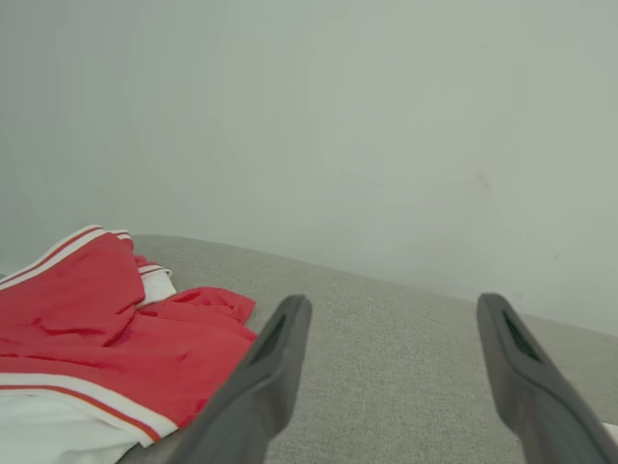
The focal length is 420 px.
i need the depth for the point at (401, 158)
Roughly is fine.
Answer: About 61 cm.
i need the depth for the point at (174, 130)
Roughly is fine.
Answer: About 66 cm.
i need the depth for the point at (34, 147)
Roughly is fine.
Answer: About 70 cm.
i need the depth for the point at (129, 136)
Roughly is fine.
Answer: About 67 cm.
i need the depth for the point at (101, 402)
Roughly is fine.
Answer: About 21 cm.
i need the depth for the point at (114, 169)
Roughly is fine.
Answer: About 70 cm.
